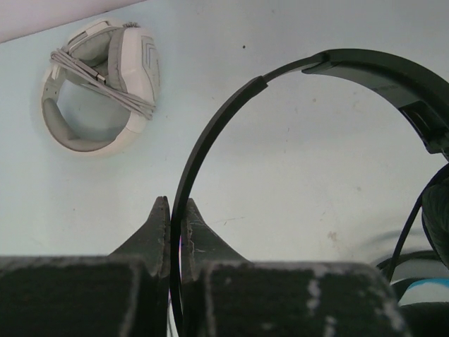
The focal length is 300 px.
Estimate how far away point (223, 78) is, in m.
0.46
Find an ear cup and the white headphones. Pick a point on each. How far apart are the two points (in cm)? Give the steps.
Ear cup: at (116, 83), depth ≈ 40.4 cm
White headphones: at (106, 61), depth ≈ 43.4 cm
Offset across the image ≈ 4.6 cm
Depth offset = 43.4 − 40.4 = 3.0 cm
Total distance = √(offset across the image² + depth offset²) = √(4.6² + 3.0²) = 5.5 cm
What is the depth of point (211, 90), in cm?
46.3
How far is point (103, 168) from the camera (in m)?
0.47
